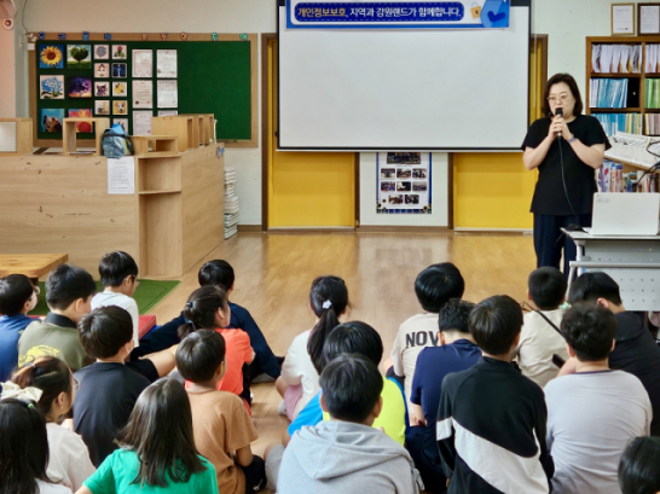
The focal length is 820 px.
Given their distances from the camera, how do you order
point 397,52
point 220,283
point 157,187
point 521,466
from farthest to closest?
point 397,52
point 157,187
point 220,283
point 521,466

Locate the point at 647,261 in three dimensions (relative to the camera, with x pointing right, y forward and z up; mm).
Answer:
(1594, 4129, -73)

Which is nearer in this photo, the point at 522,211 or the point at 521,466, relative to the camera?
the point at 521,466

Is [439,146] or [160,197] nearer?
[160,197]

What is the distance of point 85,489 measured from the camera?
6.29ft

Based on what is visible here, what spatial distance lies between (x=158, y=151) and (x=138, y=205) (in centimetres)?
60

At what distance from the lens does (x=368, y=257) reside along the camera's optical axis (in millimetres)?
7333

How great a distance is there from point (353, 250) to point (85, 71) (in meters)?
3.52

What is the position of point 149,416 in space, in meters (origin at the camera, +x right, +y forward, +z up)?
(-0.40, 1.81, -0.37)

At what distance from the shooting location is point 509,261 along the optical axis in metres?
7.15

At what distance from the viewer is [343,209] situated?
29.5ft

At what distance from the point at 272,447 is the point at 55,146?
22.0ft

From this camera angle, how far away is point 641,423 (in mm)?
2369

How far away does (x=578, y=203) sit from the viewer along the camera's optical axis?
14.6 feet

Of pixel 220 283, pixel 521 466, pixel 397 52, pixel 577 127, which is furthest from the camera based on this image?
pixel 397 52

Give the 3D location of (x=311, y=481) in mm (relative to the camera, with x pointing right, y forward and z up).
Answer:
(-39, 1720, -490)

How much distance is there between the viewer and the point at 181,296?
5737 mm

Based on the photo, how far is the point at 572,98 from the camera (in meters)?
4.37

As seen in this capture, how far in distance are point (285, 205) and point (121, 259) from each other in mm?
5436

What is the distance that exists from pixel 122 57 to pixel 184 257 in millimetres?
3171

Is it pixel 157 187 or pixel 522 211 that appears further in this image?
pixel 522 211

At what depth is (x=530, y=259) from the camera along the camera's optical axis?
727 cm

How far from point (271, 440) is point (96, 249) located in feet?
11.0
